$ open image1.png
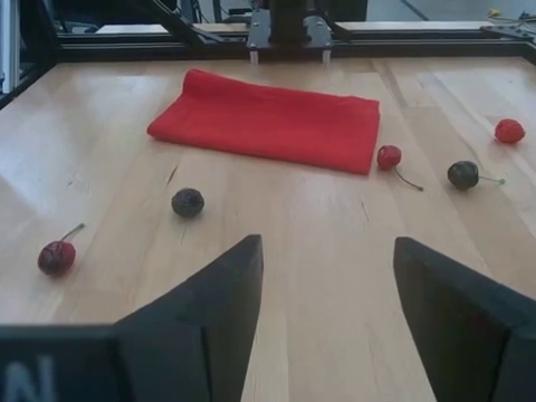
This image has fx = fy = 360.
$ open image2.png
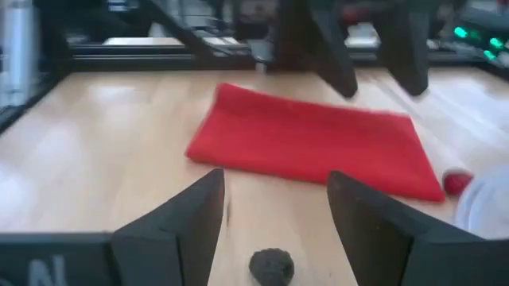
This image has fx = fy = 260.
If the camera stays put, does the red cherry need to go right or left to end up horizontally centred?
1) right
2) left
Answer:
2
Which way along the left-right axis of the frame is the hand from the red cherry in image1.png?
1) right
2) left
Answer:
2
